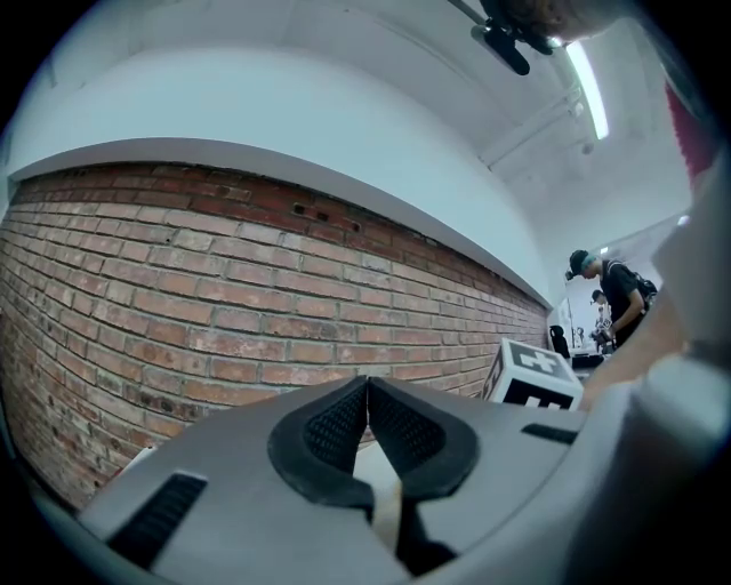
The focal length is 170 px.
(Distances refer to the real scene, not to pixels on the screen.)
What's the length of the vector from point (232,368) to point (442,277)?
81.7 cm

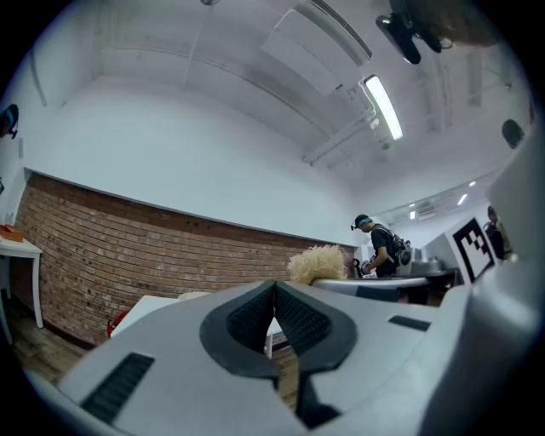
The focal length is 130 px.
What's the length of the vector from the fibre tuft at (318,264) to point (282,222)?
141.5 cm

